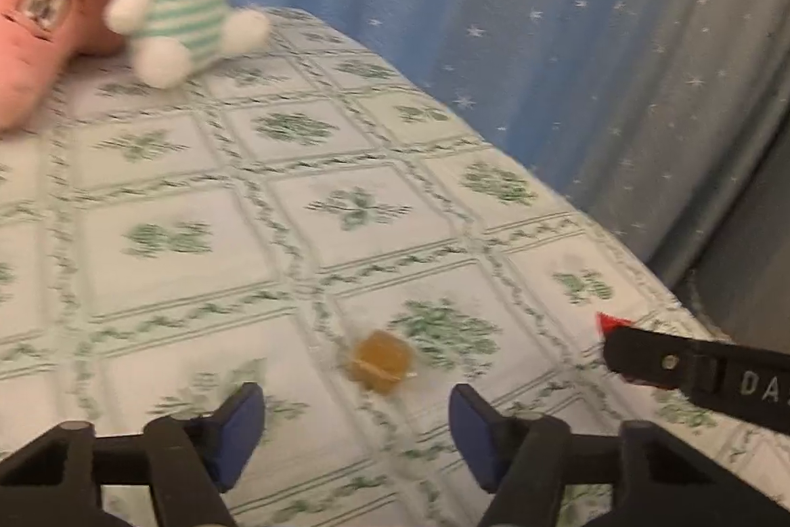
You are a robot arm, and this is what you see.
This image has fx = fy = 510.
Question: In the frame, is the pink plush to the right or to the left of the small brown candy?
Answer: Left

Question: Compared with 10 mm, is the small brown candy narrower?
Answer: No

Question: Given the pink plush, is the small brown candy down or up from it in the picture?
Answer: Down

